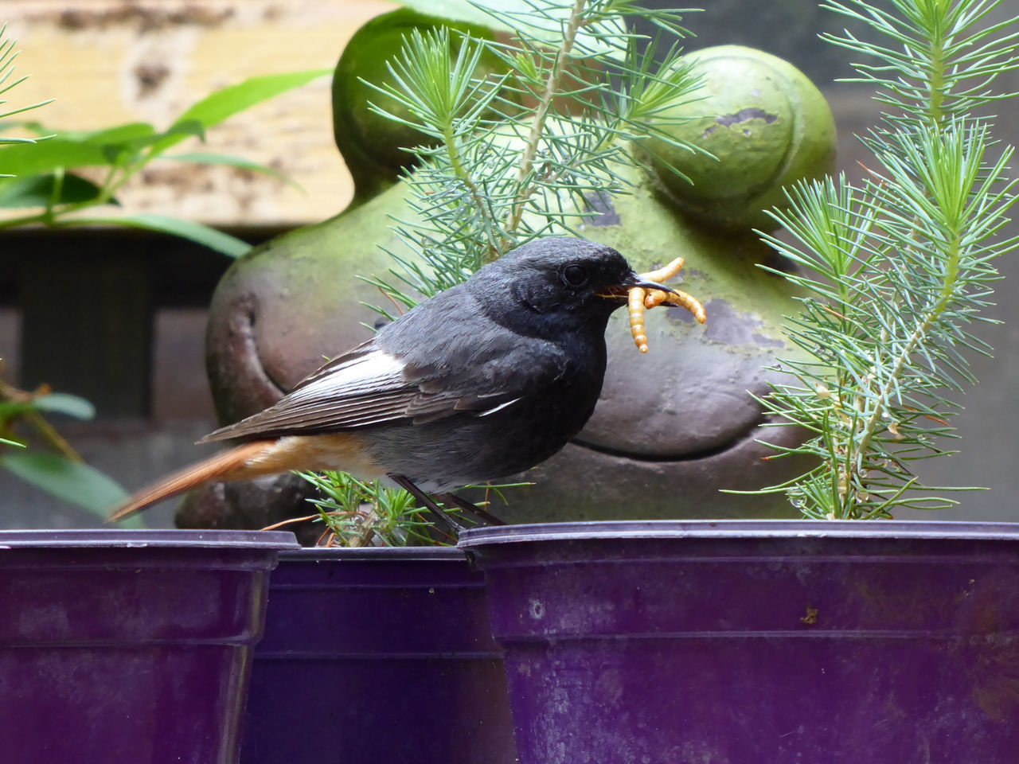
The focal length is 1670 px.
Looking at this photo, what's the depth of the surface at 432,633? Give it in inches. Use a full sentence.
Along the camera's viewing axis, the surface at 432,633 is 14.5 inches out.
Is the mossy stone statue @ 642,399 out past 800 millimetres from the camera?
no
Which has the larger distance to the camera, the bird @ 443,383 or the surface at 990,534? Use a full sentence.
Of the bird @ 443,383 and the surface at 990,534, the more distant from the viewpoint is the bird @ 443,383.
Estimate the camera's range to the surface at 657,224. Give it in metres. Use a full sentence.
Relative to the camera, the surface at 657,224 sits at a depth of 0.455 metres.
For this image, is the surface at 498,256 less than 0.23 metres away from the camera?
no
